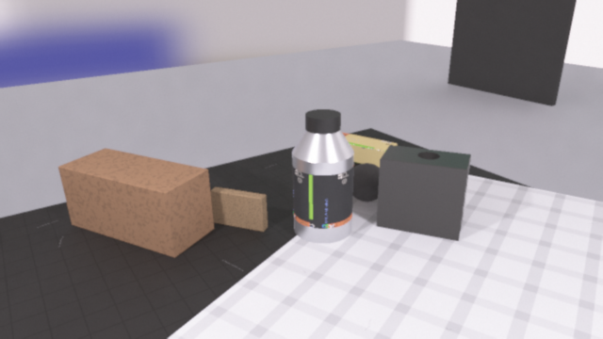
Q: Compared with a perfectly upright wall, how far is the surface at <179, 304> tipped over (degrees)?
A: 90
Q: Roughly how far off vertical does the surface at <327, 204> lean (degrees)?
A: 0
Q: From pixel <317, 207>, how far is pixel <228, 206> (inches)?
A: 3.6
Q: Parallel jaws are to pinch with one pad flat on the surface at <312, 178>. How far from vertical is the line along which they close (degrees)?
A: 90
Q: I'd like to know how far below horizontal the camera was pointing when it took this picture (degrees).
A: 23
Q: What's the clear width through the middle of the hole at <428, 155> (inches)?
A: 0.8
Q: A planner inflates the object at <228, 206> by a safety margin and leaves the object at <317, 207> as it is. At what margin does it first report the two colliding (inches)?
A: 1.0
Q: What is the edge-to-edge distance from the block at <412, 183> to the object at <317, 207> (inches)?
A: 0.9
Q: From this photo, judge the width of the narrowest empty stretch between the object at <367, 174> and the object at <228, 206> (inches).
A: 3.6
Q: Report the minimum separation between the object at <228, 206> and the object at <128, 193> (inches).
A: 0.4
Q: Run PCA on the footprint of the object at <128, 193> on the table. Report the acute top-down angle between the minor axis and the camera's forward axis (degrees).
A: 27
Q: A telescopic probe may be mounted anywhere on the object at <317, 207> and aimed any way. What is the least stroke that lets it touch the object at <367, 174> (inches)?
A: 1.1
